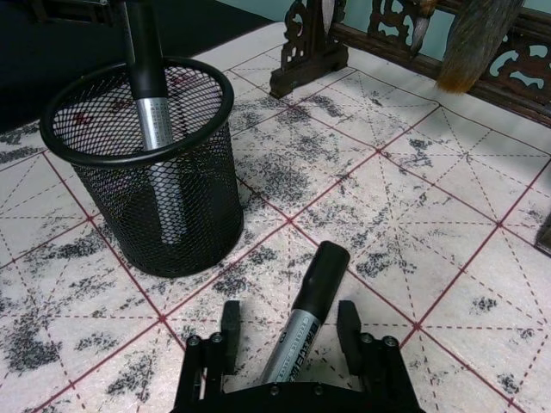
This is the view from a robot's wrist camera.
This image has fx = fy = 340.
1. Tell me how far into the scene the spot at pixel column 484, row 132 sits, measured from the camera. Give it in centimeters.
29.4 centimeters
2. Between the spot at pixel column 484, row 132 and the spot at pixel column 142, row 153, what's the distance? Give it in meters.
0.288 meters
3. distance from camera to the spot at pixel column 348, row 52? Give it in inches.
14.4 inches
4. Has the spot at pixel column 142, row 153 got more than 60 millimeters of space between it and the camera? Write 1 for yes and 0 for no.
1
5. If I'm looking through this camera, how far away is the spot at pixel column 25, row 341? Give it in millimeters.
183 millimeters
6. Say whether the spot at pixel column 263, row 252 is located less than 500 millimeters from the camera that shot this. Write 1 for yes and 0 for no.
1
